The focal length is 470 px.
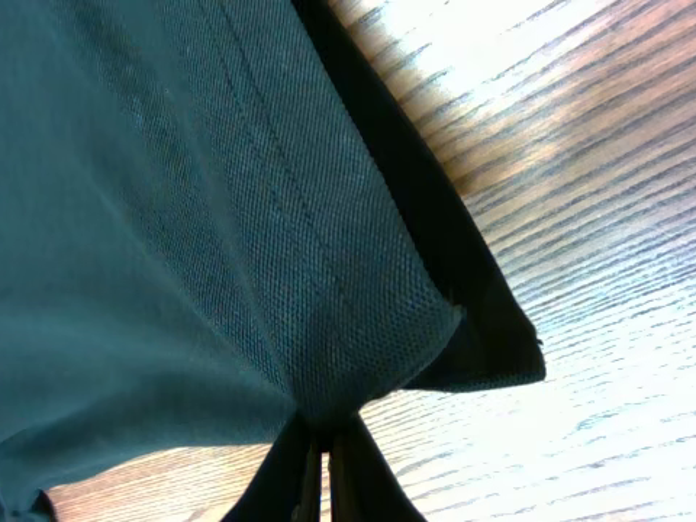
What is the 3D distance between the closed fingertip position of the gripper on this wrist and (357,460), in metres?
0.027

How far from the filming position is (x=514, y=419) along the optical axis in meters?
0.189

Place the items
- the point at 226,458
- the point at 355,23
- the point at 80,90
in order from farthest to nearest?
the point at 226,458
the point at 80,90
the point at 355,23

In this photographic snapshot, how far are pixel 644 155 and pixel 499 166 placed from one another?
0.130 ft

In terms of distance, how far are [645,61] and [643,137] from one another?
0.020 meters

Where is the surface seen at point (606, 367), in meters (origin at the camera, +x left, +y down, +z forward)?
(-0.090, 0.037, 0.169)

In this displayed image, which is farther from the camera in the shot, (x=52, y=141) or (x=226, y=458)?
(x=226, y=458)

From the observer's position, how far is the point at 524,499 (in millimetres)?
203

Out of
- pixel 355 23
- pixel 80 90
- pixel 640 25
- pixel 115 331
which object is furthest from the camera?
pixel 115 331

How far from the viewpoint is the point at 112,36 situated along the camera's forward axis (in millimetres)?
164

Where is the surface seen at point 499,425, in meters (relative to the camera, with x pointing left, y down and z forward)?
(-0.060, 0.066, 0.192)

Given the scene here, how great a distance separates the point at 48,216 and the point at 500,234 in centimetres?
19.5

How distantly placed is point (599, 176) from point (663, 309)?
4.9 cm

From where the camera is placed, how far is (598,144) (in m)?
0.142

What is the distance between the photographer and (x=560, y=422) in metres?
0.183

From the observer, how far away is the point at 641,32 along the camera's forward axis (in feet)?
0.421

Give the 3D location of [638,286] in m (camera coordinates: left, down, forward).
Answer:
(-0.093, 0.008, 0.155)

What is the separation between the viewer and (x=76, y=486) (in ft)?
1.049

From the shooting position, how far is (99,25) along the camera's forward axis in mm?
163

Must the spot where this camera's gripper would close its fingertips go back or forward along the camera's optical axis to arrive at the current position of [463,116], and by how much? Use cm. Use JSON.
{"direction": "forward", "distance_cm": 5.5}

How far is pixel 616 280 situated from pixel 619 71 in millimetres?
64

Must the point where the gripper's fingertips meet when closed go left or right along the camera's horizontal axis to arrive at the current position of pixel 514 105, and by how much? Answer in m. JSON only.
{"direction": "right", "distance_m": 0.055}

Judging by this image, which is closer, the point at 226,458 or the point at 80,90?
the point at 80,90

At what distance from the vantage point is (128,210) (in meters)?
0.187

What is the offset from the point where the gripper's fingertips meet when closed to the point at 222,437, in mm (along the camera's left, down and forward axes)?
(58, 55, 140)

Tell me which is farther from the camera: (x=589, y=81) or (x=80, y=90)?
(x=80, y=90)

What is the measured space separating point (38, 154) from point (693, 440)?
27.9 cm
